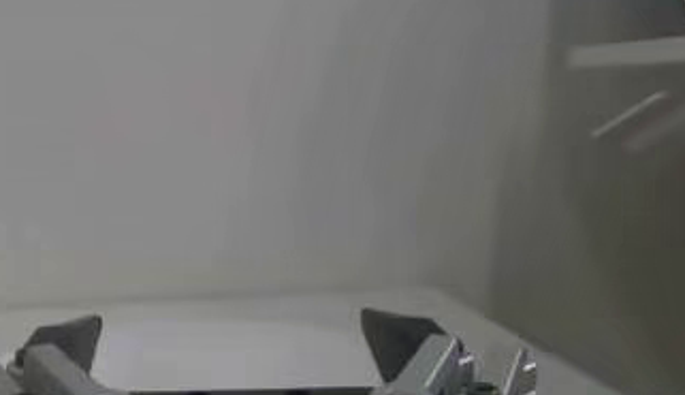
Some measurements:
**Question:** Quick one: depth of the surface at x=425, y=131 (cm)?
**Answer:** Close to 70.6 centimeters.

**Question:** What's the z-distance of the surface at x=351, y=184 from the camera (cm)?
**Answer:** 68.4 centimeters or so.

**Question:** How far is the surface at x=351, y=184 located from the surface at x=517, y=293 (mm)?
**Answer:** My estimate is 214 millimeters.

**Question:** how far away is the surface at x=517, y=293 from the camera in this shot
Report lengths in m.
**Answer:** 0.761 meters.

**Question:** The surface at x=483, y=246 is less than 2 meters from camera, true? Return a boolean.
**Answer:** true

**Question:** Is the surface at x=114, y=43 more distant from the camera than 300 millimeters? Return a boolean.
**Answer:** true

